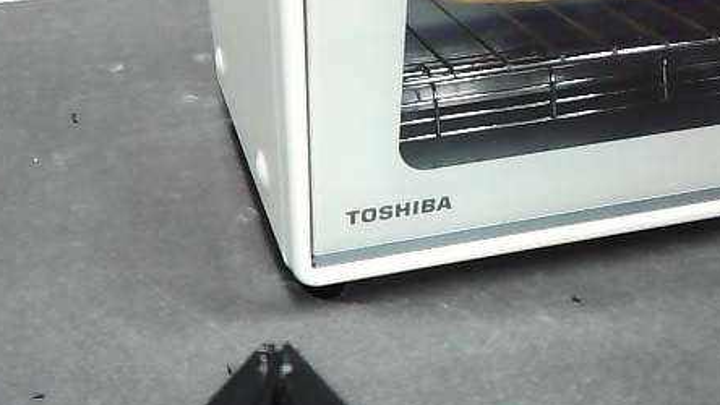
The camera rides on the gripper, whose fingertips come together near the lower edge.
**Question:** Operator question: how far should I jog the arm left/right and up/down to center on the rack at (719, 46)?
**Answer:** right by 0.170 meters and up by 0.035 meters

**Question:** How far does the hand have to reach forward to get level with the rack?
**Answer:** 0.185 meters

